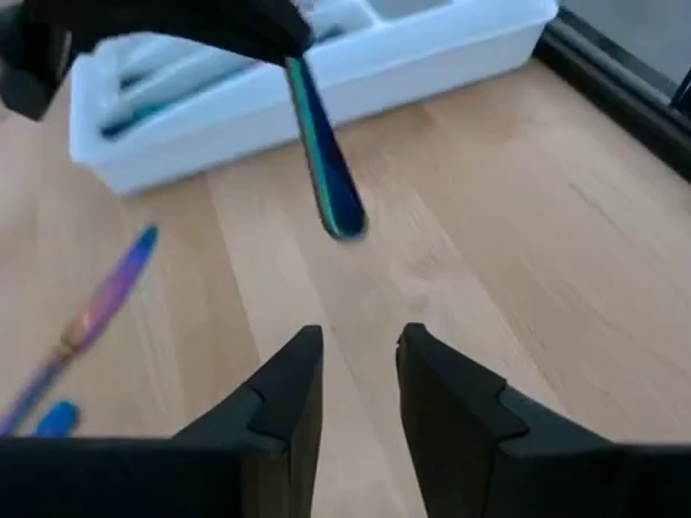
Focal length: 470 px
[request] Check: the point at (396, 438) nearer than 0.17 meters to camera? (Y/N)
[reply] N.
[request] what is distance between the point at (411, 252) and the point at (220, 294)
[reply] 0.128 meters.
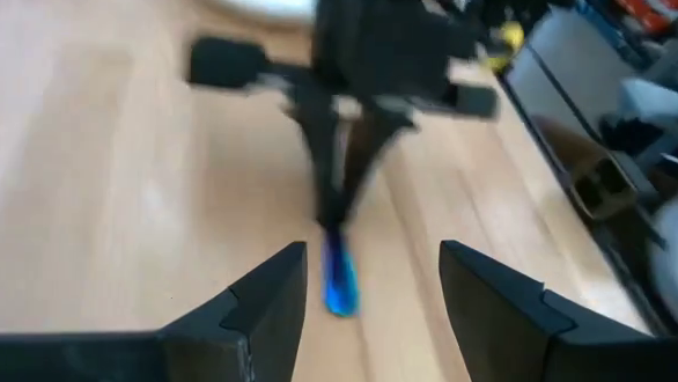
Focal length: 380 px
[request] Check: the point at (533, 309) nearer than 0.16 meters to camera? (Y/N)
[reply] Y.
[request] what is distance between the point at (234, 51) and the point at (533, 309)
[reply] 0.183 meters.
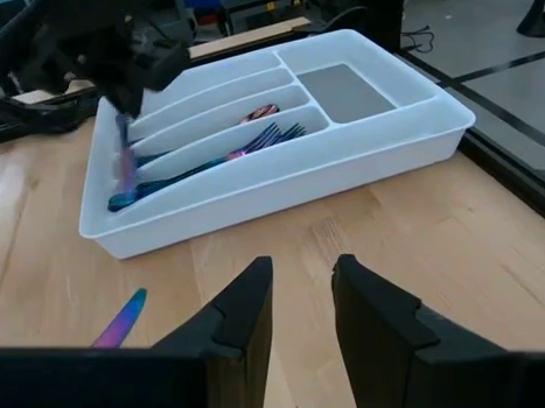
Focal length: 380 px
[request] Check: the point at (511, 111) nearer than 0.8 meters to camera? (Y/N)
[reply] N.
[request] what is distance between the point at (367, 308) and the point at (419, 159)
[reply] 0.331 meters.
